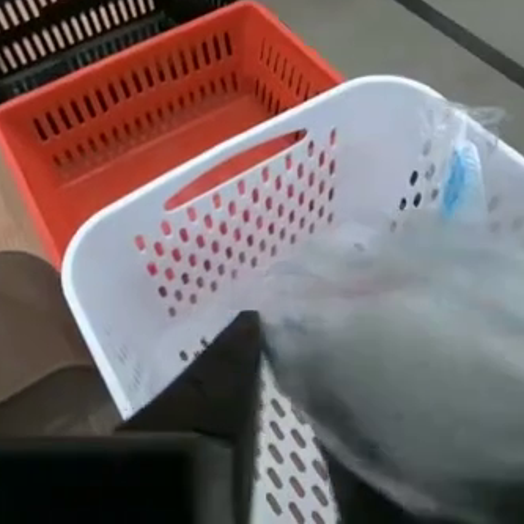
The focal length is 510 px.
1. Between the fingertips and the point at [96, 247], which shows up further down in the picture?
the fingertips
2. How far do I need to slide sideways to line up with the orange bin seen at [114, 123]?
left: 2.9 in
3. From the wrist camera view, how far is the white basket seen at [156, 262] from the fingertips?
3.7 in
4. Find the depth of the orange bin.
10.8 in
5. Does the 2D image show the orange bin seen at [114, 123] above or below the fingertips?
above
